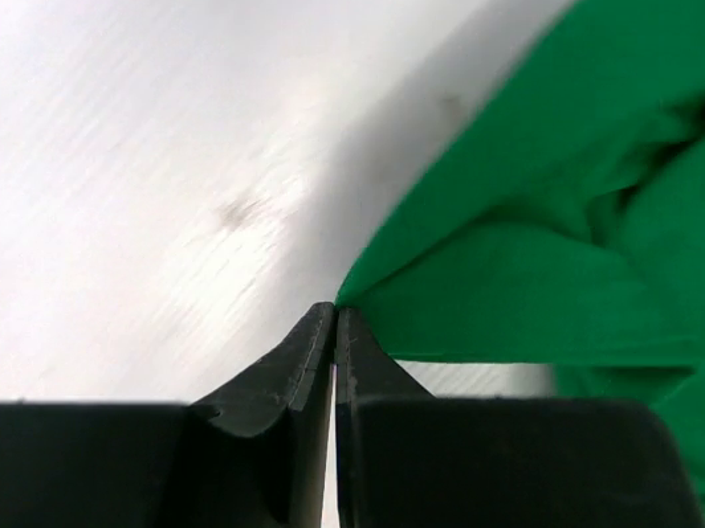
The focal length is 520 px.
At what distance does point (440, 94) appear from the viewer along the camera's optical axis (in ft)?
0.645

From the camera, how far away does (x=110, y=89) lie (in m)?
0.197

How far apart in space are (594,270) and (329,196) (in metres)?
0.107

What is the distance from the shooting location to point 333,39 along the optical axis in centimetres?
19.3

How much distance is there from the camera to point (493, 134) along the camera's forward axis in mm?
185

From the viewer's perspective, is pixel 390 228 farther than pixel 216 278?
No

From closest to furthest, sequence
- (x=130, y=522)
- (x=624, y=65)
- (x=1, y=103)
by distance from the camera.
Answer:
(x=130, y=522)
(x=624, y=65)
(x=1, y=103)

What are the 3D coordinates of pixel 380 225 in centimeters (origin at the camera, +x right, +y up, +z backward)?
(1.1, 1.5, -20.7)

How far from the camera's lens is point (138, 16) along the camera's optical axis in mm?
192

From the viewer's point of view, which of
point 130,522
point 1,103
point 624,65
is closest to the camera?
point 130,522

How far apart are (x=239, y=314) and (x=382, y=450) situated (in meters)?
0.189

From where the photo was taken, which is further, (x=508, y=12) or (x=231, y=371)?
(x=231, y=371)

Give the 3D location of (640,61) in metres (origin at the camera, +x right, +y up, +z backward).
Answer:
(0.100, 0.071, -0.177)

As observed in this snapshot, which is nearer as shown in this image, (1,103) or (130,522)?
(130,522)

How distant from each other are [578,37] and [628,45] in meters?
0.017

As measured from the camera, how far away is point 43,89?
0.647 ft

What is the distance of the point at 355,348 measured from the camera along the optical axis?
106mm

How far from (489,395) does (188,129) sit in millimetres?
165

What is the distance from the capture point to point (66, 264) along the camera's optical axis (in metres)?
0.210

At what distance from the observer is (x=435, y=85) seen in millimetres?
196

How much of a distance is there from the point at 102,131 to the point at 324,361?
0.151 m

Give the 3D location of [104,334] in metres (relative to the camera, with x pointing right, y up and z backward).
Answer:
(-0.104, -0.029, -0.216)

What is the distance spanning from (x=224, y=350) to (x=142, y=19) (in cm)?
13.3
